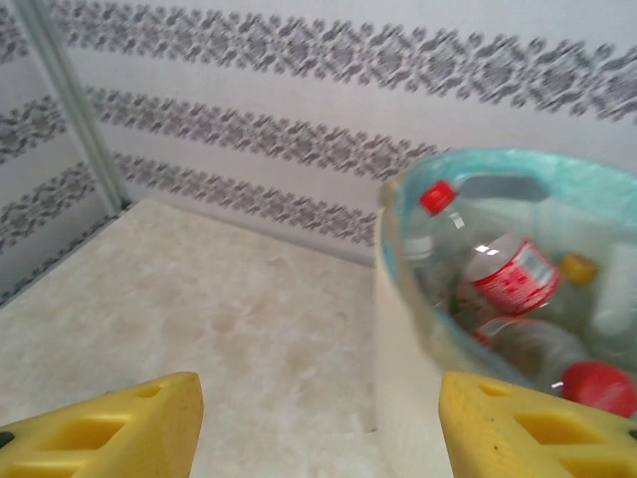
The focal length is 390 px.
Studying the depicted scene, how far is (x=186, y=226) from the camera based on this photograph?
76.7 centimetres

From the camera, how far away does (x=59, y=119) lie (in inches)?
27.70

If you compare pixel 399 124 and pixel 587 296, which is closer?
pixel 587 296

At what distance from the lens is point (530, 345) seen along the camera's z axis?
0.254m

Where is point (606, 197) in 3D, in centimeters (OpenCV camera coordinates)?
(25.9, -4.1, 34.9)

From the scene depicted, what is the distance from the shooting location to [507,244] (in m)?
0.328

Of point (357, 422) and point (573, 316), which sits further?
point (357, 422)

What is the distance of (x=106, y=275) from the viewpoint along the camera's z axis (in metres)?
0.676

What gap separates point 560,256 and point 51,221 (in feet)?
2.739

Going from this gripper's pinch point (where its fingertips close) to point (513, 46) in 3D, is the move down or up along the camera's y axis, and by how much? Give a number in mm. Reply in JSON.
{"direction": "up", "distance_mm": 238}

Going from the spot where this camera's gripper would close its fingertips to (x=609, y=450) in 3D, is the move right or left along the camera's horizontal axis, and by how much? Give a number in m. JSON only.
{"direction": "right", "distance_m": 0.043}

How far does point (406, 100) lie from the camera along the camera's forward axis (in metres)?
0.480

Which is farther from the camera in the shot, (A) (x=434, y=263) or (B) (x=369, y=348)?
(B) (x=369, y=348)

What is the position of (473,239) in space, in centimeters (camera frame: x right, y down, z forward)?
(14.3, -0.3, 36.2)

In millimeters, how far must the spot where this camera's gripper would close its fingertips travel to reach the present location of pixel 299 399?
445

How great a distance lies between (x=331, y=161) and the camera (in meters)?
0.584

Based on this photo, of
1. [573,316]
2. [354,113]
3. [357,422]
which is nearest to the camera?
[573,316]

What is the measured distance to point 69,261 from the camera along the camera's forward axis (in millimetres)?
705

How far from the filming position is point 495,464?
0.220ft

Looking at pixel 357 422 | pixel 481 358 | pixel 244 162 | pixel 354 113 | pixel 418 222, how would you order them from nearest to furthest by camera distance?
pixel 481 358 < pixel 418 222 < pixel 357 422 < pixel 354 113 < pixel 244 162

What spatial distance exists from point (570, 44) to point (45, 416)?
1.584 feet

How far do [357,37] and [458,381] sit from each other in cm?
46.0

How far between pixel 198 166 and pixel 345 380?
451mm

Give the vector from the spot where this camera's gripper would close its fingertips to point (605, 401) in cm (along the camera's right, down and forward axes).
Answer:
(13.8, 4.1, 9.4)

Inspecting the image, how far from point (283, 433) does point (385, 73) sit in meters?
0.453

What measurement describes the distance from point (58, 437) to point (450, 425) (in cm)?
7.7

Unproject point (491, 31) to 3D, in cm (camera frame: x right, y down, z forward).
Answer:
(17.7, -21.7, 39.8)
